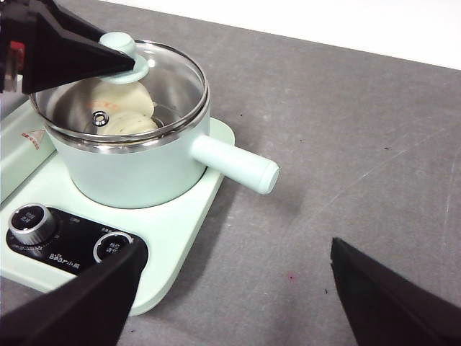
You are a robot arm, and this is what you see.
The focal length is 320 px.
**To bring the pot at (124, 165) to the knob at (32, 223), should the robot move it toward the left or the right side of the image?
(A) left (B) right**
(A) left

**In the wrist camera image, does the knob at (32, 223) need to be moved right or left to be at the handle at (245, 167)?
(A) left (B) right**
(B) right

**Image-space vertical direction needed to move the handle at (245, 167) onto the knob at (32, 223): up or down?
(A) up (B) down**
(B) down

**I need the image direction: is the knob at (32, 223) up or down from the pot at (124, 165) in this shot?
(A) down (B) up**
(A) down

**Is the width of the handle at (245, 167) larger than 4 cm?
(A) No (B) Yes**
(A) No

